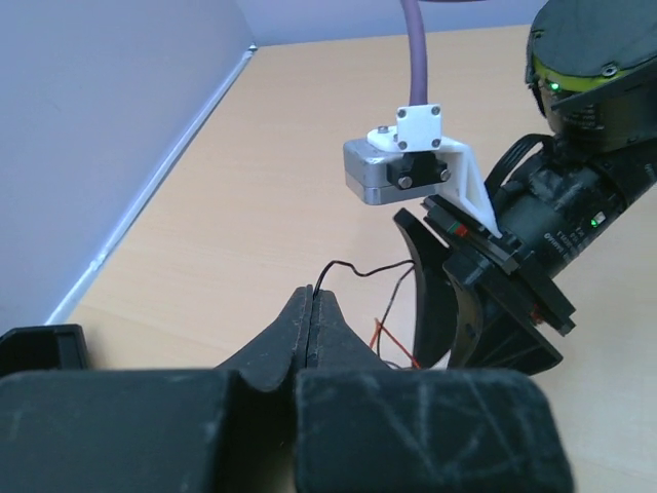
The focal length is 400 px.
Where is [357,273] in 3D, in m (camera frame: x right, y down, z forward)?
(0.029, 0.024, 0.448)

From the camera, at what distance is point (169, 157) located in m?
0.687

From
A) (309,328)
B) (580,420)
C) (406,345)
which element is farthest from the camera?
(406,345)

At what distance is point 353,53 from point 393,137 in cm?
60.0

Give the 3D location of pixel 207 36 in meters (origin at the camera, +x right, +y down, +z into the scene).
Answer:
(-0.227, -0.396, 0.732)

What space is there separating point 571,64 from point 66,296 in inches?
25.34

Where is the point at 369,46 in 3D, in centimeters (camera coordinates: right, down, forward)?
(6.6, -36.3, 70.5)

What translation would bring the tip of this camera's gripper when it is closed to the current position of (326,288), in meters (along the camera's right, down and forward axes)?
(0.001, 0.024, 0.301)

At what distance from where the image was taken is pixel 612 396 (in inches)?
12.46

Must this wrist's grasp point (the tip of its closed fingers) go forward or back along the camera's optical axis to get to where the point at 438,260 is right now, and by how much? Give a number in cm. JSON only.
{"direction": "forward", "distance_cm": 10.0}

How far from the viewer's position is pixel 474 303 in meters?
0.202

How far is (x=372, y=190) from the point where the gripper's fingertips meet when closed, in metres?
0.063

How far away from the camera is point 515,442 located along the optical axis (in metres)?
0.030

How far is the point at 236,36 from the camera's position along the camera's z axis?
0.797 metres

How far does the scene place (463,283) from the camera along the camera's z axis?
0.194 m

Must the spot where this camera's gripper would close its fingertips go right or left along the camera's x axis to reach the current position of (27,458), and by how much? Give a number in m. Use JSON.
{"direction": "left", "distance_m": 0.017}

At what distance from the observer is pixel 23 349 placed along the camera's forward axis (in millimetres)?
457

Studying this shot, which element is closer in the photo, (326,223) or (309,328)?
(309,328)

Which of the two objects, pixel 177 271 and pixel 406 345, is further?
pixel 177 271

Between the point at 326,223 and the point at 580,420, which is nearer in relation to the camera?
the point at 580,420

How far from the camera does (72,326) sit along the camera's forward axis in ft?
1.566

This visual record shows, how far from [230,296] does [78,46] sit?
397 millimetres

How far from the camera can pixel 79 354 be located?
45.0cm

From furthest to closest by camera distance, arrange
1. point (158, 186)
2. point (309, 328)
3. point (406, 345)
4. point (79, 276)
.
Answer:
point (158, 186) → point (79, 276) → point (406, 345) → point (309, 328)

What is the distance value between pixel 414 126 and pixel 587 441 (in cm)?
28.7

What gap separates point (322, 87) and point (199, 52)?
0.243 metres

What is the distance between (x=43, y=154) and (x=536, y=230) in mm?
584
